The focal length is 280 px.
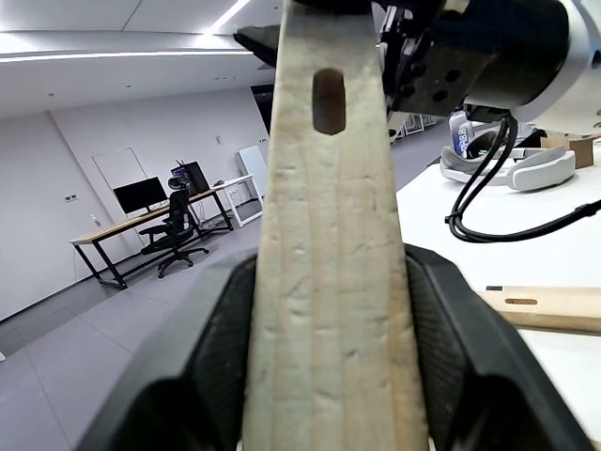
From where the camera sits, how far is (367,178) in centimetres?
8.5

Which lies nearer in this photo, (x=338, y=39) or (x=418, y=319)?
(x=418, y=319)

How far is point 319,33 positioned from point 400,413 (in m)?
0.12

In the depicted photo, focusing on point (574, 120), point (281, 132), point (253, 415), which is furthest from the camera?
point (574, 120)

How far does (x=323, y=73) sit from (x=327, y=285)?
76 mm

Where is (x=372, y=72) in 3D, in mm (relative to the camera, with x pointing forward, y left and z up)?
(99, -21, 59)

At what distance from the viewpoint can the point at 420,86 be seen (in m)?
0.14

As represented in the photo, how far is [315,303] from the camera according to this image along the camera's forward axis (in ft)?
0.24

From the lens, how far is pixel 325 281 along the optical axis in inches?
2.94

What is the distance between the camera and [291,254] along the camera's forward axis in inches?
3.06

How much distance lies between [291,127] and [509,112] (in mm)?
161

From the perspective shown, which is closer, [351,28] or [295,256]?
[295,256]

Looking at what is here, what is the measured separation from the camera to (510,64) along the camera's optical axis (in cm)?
14.0

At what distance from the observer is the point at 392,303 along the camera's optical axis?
7.2 cm

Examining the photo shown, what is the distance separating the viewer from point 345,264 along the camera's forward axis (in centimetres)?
7.6

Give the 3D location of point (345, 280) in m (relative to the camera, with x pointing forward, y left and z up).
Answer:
(0.075, -0.009, -0.011)

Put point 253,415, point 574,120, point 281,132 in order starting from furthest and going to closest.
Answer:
point 574,120 → point 281,132 → point 253,415

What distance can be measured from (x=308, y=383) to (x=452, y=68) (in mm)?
142

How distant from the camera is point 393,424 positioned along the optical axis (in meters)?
0.06

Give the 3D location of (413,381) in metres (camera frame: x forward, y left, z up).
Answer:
(0.066, -0.024, -0.033)

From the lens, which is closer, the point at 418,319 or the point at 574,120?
the point at 418,319
